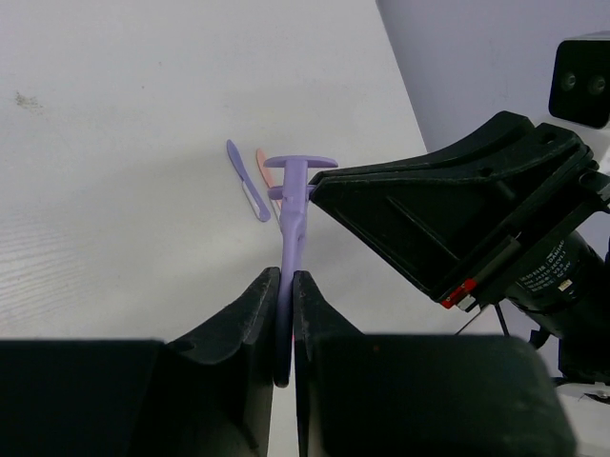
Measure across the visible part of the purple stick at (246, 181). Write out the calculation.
Actual size: about 10.4 cm
Edges: (227, 142), (266, 221)
Size in the image = sqrt((266 - 227)^2 + (221 - 142)^2) = 88 px
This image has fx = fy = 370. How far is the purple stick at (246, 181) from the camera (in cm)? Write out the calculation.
Distance = focal length * actual size / size in the image = 370 * 10.4 / 88 = 43.7 cm
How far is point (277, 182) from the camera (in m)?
0.470
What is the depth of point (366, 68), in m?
0.645
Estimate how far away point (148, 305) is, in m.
0.345
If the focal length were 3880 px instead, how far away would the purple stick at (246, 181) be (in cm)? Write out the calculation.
Distance = focal length * actual size / size in the image = 3880 * 10.4 / 88 = 458.5 cm
